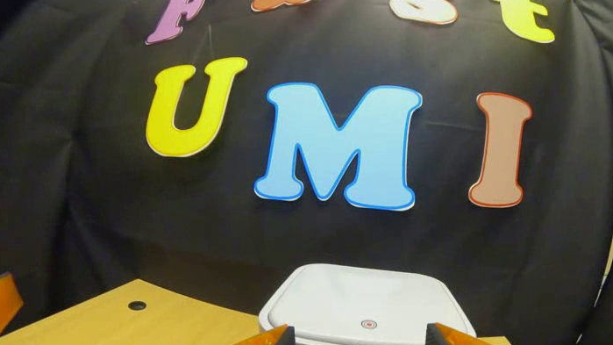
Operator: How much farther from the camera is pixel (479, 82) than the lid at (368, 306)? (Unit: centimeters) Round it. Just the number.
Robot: 30
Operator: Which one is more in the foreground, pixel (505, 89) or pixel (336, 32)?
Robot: pixel (505, 89)
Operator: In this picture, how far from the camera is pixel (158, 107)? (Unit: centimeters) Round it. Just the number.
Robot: 70
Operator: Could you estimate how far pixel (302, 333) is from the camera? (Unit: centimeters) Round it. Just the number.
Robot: 19
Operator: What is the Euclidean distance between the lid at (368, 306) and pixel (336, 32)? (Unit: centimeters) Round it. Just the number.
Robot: 69
